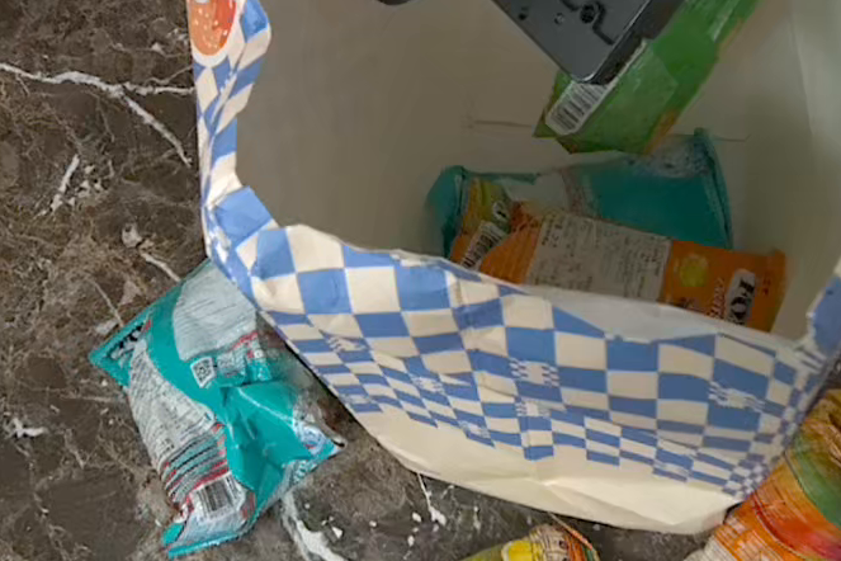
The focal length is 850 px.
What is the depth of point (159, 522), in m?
0.462
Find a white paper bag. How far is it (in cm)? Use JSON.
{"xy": [577, 404], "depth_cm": 23.0}
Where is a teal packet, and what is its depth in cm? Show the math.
Pixel: (662, 192)
Opposite edges: (435, 219), (725, 188)
Apparent size = √((725 - 435)² + (219 - 188)²) = 292 px
True size ≈ 14.7 cm
Depth = focal length × true size / apparent size = 850 × 14.7 / 292 = 42.8 cm
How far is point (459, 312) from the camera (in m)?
0.205
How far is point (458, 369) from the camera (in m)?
0.230
